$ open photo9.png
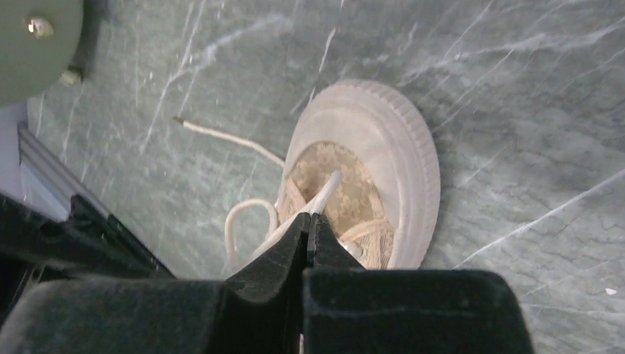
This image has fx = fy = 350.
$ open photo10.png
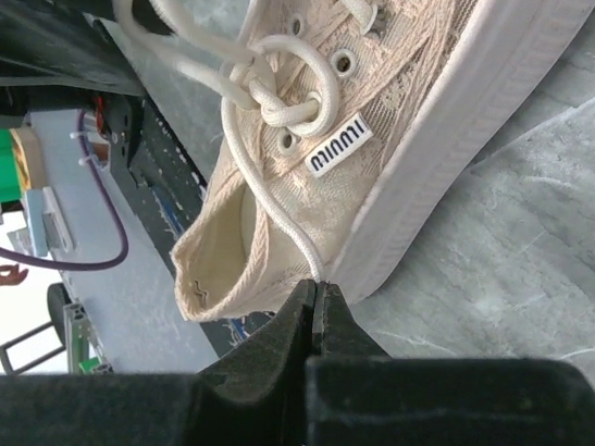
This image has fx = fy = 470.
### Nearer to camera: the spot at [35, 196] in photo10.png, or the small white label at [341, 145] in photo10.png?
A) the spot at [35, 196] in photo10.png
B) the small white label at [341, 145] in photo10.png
B

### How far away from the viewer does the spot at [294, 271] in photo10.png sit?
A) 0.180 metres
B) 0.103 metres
A

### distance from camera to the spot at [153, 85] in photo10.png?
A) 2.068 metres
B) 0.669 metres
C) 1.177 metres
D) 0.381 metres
D

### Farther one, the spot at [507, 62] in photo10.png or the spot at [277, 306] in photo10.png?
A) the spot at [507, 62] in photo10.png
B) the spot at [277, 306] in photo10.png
B

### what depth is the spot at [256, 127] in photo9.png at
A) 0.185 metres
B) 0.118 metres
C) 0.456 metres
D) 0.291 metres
D

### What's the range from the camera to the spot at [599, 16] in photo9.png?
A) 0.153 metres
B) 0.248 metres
A

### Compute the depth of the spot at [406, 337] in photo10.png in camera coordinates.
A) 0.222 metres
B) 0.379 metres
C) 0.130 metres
A

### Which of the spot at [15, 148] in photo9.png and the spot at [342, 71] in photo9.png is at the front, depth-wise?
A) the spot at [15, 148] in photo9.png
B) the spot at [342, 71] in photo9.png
B

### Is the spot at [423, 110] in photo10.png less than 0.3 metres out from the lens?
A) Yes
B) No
A

